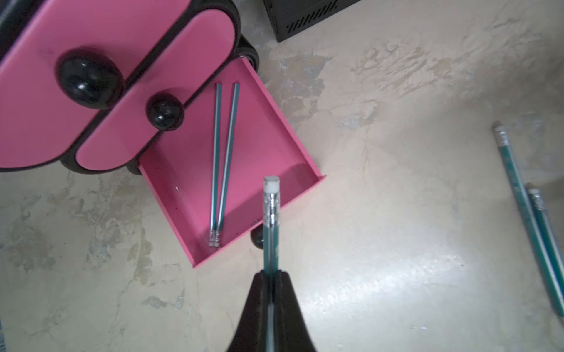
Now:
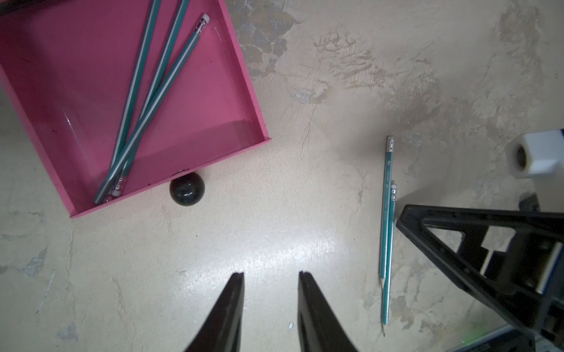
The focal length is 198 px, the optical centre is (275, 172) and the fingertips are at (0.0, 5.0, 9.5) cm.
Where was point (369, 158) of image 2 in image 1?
[455, 163]
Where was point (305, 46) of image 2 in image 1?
[342, 75]
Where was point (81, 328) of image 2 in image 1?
[212, 351]
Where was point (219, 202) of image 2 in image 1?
[293, 240]
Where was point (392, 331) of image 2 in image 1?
out of view
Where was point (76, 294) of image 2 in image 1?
[205, 324]
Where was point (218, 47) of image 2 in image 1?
[265, 111]
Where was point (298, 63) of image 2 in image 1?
[339, 94]
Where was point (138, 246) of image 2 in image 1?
[238, 284]
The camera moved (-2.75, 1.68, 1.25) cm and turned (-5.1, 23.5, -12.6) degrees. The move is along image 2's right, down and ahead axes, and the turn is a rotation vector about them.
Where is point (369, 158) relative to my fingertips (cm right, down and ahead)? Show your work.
Same point in image 1: (455, 163)
Lens distortion: small
Corrected for the turn = (455, 163) rotated by (5.1, -23.5, 12.6) degrees = (343, 172)
Parallax in x = 343 - 369 = -26 px
Pixels from centre = 343 - 275 = 68 px
Depth = (focal length * move right - pixels from centre * move ahead) / parallax = (198 * (-2.75) - 68 * 1.25) / (-26) = (-544.5 - 85) / (-26) = -629.5 / (-26) = 24.2 cm
Right of the camera: about 11.6 cm
Down from the camera: about -1.6 cm
From the fingertips = (right, down, depth) - fingertips = (11.6, -1.6, 24.2) - (0.0, 5.0, 9.5) = (11.6, -6.6, 14.7) cm
Would the fingertips close on that exact spot? no
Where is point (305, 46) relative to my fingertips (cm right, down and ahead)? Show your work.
Same point in image 1: (342, 75)
Lens distortion: small, but non-square pixels can throw off triangulation
Depth: about 21.9 cm
Right of the camera: about 3.4 cm
Down from the camera: about -13.1 cm
From the fingertips = (right, down, depth) - fingertips = (3.4, -13.1, 21.9) - (0.0, 5.0, 9.5) = (3.4, -18.1, 12.4) cm
Would the fingertips close on that exact spot? no
